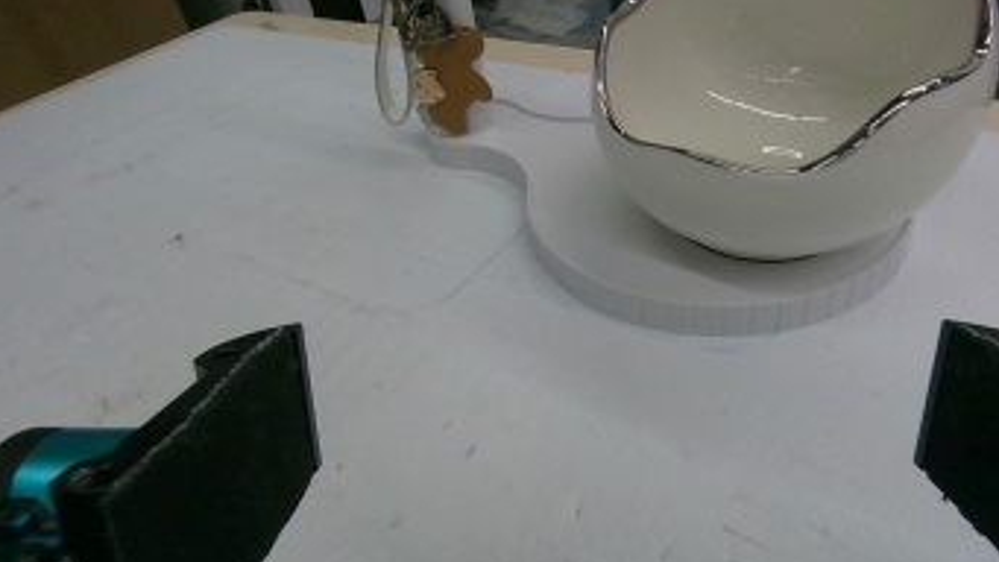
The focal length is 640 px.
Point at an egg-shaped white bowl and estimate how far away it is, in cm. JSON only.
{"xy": [792, 109], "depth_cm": 27.0}
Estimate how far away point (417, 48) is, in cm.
31.5
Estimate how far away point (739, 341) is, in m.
0.233
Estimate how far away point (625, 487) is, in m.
0.195
